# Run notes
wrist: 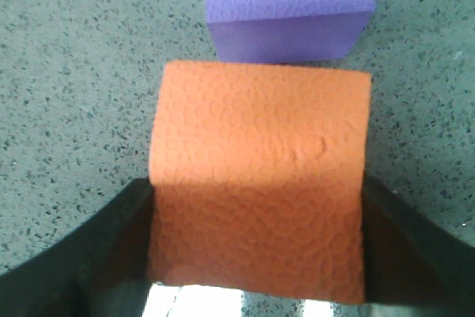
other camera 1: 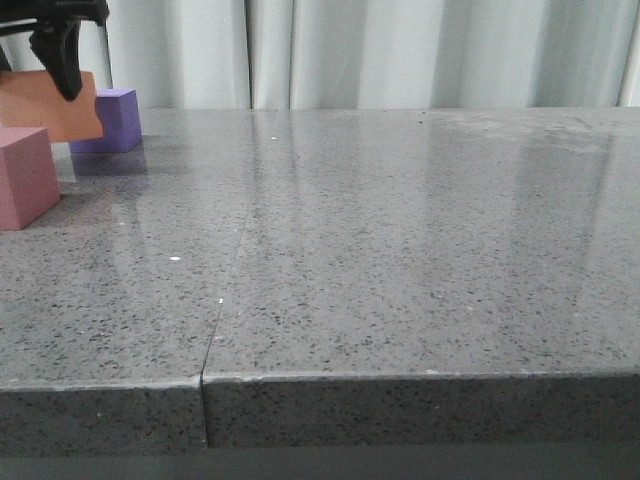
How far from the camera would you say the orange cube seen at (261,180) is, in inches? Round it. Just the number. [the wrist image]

4

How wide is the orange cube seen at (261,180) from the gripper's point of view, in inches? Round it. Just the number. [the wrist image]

2

